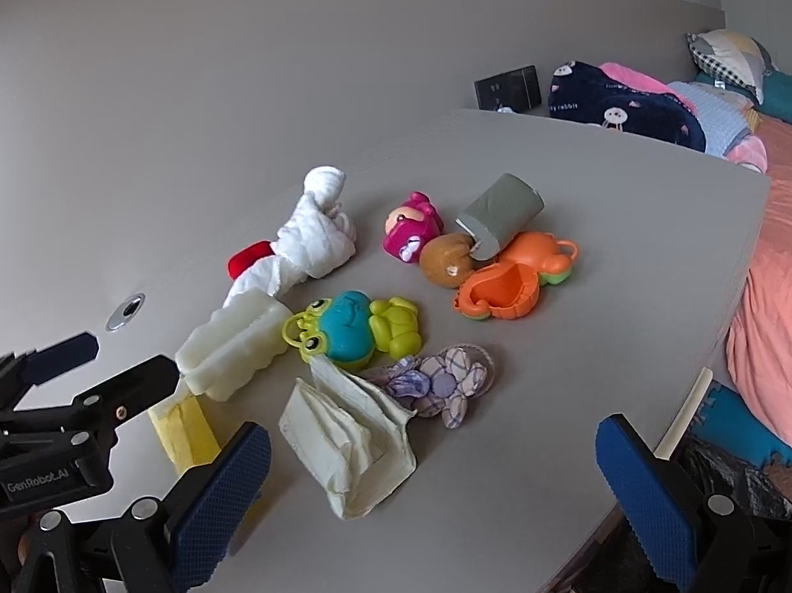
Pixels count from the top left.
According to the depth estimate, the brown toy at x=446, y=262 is ten inches from the camera.
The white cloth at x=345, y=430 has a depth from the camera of seven inches.
